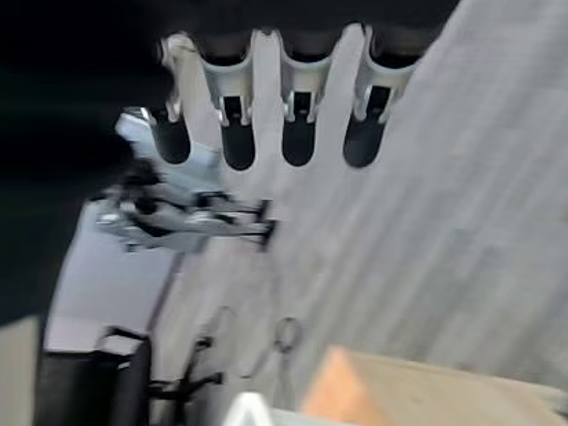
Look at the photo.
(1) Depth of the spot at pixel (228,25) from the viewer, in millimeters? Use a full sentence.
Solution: The spot at pixel (228,25) has a depth from the camera of 81 millimeters.
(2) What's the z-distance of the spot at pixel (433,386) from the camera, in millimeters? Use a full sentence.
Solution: The spot at pixel (433,386) is at a depth of 569 millimeters.
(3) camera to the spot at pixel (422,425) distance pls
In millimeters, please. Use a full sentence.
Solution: The camera sees the spot at pixel (422,425) at a depth of 475 millimeters.
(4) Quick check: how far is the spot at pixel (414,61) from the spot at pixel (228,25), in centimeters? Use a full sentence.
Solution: The distance of the spot at pixel (414,61) from the spot at pixel (228,25) is about 6.6 centimeters.
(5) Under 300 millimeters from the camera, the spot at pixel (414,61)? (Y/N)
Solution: Y
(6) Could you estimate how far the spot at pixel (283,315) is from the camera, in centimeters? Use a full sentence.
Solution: From the viewpoint of this photo, the spot at pixel (283,315) is 161.4 centimeters away.
